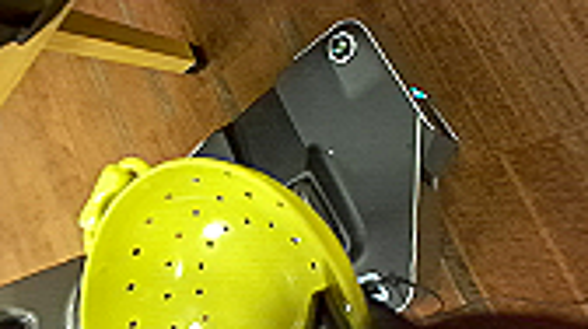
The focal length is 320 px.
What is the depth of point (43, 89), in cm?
171.7
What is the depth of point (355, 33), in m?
0.59
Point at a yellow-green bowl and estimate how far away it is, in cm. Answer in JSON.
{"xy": [211, 253], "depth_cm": 16.8}
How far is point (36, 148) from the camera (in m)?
1.86
